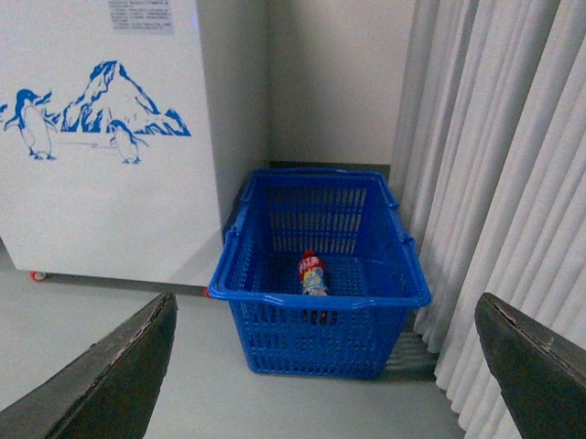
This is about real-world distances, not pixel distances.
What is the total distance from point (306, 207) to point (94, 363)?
0.860 m

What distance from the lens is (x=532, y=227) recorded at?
1.368 feet

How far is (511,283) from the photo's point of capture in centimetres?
46.3

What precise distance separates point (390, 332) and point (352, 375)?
5.97 inches

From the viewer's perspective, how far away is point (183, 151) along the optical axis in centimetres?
65.0

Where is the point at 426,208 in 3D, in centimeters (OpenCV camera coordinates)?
(27.7, -3.1, 75.8)

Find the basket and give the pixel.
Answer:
[320, 298]

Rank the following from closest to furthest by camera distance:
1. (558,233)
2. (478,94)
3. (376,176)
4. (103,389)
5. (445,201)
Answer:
(103,389) < (558,233) < (478,94) < (445,201) < (376,176)

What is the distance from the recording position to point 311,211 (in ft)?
3.056

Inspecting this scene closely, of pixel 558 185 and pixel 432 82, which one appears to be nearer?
pixel 558 185

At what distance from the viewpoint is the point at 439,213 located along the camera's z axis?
69.7 cm

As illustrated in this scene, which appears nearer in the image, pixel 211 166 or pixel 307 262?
pixel 211 166

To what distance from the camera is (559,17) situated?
364mm

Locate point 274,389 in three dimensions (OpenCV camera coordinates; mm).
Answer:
(-36, 312, 683)

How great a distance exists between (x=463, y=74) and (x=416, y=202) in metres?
0.291

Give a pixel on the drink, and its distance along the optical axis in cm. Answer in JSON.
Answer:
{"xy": [311, 273], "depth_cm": 86.4}

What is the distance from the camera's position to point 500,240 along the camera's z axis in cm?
48.4

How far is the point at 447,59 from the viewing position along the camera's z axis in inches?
24.69

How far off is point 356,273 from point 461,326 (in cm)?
34.2
